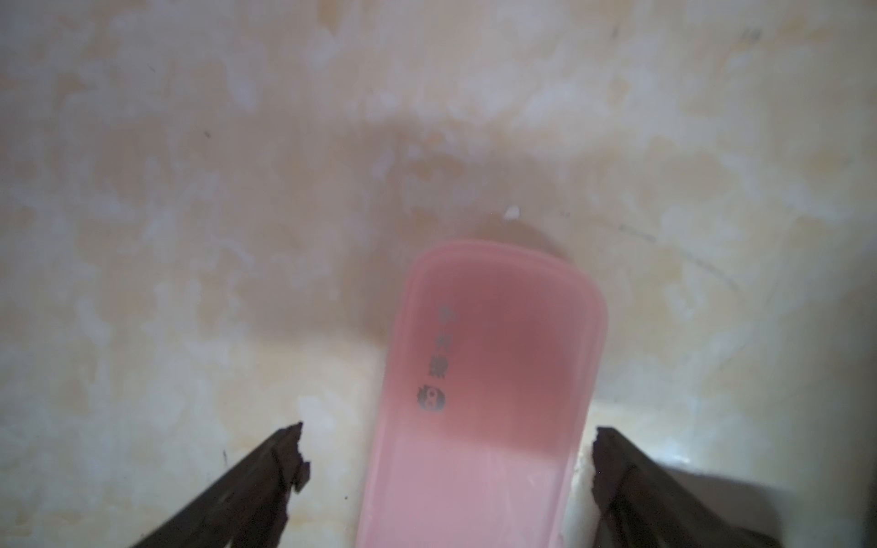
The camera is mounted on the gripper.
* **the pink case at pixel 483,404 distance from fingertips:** 4 cm
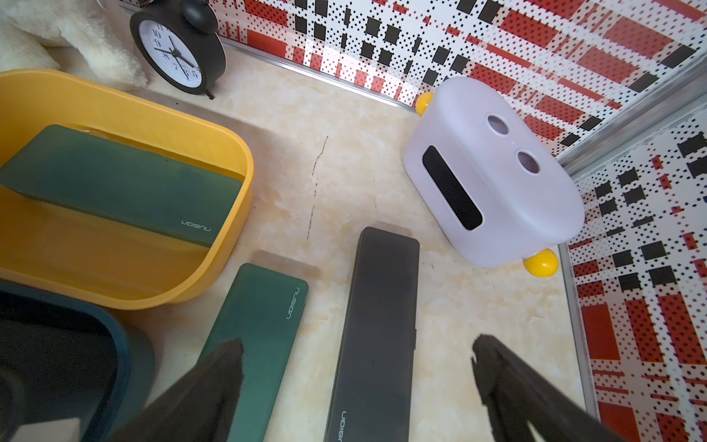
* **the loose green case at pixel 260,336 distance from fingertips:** 16 cm
